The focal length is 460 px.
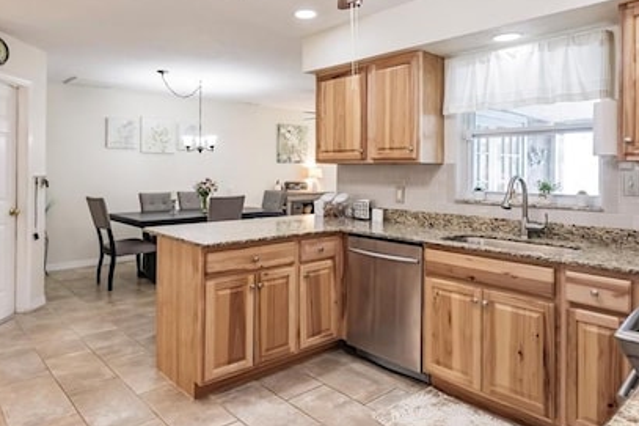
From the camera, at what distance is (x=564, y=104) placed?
2.93m

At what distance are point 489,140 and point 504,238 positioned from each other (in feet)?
2.53

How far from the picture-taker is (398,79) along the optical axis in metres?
3.33

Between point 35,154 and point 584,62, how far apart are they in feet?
15.0

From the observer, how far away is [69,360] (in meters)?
3.22

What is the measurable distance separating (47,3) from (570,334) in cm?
378

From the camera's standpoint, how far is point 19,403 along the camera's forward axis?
2654mm

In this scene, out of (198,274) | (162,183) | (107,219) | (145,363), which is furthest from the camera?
(162,183)

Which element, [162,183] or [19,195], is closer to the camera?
[19,195]

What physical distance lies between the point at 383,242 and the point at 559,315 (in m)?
1.09

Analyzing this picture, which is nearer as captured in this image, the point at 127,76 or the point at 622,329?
the point at 622,329

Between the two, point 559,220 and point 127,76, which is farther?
point 127,76

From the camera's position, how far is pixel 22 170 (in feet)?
13.5

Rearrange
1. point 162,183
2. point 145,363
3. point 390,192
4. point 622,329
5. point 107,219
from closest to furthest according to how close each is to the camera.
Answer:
point 622,329, point 145,363, point 390,192, point 107,219, point 162,183

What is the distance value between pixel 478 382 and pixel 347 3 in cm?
211

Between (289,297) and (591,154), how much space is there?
2.05m

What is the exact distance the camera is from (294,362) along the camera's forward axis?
10.4 feet

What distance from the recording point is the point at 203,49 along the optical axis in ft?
14.1

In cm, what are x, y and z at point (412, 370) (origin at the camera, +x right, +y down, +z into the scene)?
(57, 95, 293)

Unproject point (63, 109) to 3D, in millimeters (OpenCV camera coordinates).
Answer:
(-3323, -1354, 5844)

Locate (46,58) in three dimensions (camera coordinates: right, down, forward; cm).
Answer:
(-270, -152, 440)

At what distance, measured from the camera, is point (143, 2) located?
10.1 feet

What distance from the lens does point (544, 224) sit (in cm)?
287
